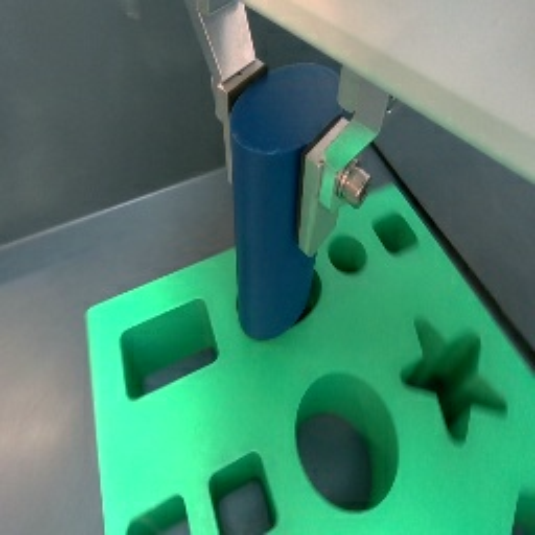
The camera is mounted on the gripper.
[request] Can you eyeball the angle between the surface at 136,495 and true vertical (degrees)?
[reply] 88°
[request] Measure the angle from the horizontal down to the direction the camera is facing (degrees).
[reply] 53°
